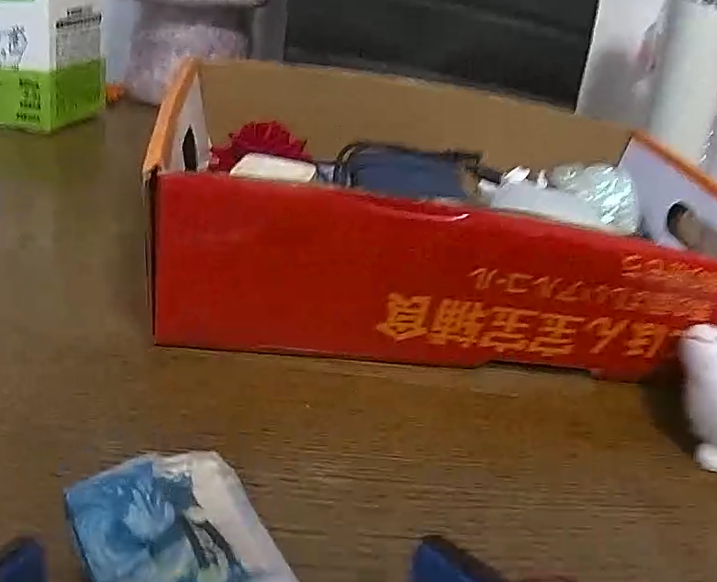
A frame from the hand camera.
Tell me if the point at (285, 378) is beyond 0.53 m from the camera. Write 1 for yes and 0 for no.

0

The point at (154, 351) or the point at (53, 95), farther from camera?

The point at (53, 95).

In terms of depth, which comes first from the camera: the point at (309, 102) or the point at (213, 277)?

The point at (213, 277).

